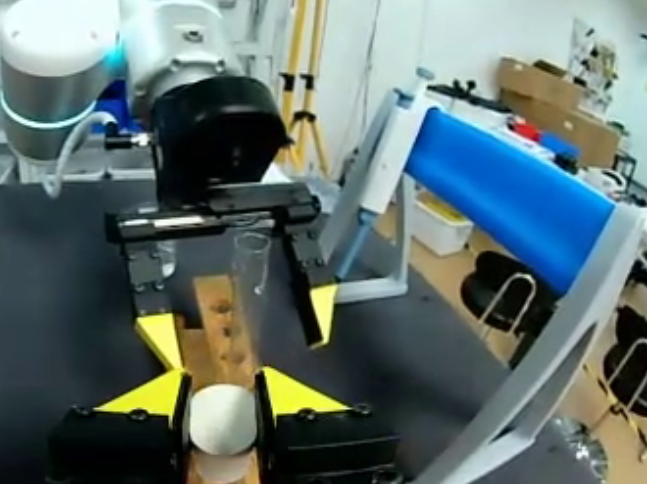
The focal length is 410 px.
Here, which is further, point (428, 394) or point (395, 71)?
point (395, 71)

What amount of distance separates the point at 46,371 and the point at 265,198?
28.5 cm

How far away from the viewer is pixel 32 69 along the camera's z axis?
0.24 meters

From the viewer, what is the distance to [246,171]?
249 millimetres

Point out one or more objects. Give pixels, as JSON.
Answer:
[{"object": "small rounded white stopper", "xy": [218, 422]}]

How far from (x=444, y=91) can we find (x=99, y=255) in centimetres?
228.0

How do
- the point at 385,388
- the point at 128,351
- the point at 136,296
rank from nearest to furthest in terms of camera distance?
the point at 136,296
the point at 128,351
the point at 385,388

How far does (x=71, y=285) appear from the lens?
44.6 cm

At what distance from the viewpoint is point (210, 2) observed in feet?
1.03

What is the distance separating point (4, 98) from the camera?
0.891 feet

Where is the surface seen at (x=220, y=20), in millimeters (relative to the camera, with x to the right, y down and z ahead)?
(-79, -187, 306)

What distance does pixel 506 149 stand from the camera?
11.90 inches

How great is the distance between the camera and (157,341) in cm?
20.5

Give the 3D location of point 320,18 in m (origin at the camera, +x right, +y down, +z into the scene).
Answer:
(0.034, -1.131, 1.904)

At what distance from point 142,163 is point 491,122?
1933 mm

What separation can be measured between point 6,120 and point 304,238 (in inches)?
11.80

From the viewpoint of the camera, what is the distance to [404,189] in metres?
0.48

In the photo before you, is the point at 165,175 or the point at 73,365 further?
the point at 73,365
